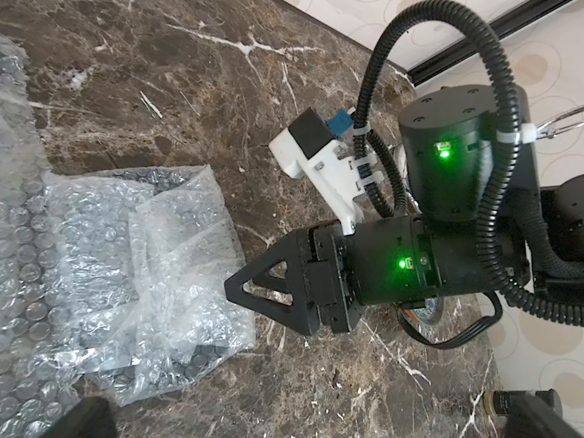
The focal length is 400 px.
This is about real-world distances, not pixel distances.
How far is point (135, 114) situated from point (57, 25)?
82 mm

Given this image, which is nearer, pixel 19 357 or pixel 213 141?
pixel 19 357

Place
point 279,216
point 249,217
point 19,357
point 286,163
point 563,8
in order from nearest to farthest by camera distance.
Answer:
point 19,357
point 286,163
point 249,217
point 279,216
point 563,8

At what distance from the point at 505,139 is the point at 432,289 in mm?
106

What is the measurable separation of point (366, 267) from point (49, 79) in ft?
0.856

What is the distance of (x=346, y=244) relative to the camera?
277 millimetres

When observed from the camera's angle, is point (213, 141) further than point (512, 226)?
Yes

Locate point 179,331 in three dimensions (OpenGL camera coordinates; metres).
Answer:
(-0.077, -0.072, -0.285)

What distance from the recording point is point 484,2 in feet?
2.351

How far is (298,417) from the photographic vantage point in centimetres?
38.2

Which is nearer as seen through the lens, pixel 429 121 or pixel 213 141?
pixel 429 121

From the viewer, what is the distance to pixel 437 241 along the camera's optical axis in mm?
253

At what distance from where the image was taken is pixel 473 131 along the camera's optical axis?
0.669ft

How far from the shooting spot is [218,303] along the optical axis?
31.5 cm

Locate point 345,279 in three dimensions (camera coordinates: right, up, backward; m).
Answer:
(0.035, -0.036, -0.263)

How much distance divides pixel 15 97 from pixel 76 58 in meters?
0.061

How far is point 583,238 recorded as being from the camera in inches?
8.25

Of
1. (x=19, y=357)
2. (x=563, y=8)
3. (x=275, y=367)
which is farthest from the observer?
(x=563, y=8)

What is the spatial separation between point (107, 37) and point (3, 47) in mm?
83

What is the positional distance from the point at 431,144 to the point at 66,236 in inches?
8.85

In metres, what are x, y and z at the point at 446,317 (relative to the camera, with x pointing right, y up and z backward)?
(0.253, -0.149, -0.654)

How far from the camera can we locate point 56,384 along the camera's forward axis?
0.821ft

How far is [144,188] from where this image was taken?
29.6 centimetres
